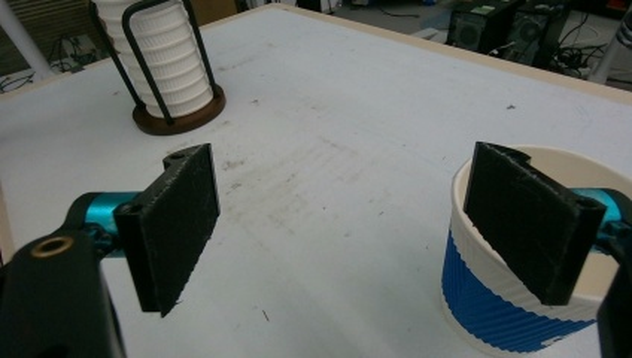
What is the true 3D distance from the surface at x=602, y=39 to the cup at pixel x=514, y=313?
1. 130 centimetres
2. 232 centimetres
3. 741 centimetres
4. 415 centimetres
2
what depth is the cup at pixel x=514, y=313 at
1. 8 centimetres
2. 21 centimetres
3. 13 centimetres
3
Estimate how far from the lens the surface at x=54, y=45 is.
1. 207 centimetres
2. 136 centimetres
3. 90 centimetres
1
